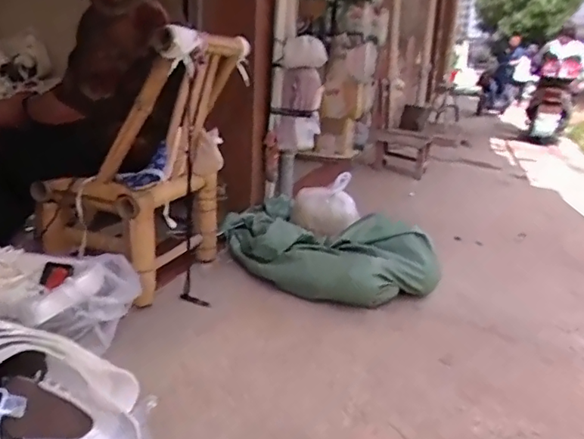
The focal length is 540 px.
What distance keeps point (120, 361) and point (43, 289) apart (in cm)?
24.6

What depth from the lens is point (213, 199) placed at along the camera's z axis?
1665 mm

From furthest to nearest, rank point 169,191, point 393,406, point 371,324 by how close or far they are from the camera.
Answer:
point 371,324
point 169,191
point 393,406

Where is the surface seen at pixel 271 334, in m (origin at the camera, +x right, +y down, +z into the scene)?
(-0.053, 0.305, 1.427)

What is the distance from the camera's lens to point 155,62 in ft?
4.296

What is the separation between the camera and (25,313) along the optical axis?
1054 mm

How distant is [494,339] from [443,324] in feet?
0.534

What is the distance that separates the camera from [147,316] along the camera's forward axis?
1.387m

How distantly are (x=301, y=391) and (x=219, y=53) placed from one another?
2.957 ft

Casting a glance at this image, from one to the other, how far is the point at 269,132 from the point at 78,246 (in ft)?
2.834

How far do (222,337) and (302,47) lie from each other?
1049 mm

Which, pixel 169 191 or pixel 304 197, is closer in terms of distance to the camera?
pixel 169 191

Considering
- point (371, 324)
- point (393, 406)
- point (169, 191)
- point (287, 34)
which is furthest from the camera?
point (287, 34)

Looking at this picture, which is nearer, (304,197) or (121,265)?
(121,265)

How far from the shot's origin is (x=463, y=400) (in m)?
1.274

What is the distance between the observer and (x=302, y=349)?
1.382 m

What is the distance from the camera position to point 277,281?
1.639 metres

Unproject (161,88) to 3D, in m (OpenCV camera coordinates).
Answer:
(-0.308, -0.308, 1.266)

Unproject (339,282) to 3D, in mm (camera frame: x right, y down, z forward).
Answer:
(144, 192, 1633)

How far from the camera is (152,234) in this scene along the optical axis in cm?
139.9

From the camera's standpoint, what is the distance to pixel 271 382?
127.7cm

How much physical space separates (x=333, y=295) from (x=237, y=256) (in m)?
0.324

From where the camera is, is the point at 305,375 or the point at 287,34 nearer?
the point at 305,375
